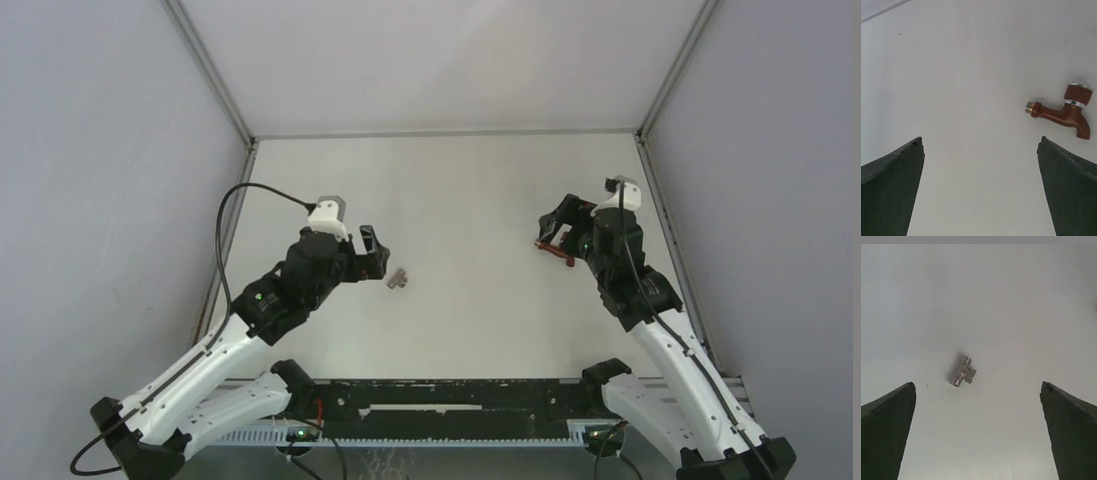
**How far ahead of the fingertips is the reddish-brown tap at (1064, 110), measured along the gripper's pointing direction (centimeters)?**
about 13.2 cm

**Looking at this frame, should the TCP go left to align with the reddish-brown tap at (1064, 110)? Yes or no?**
no

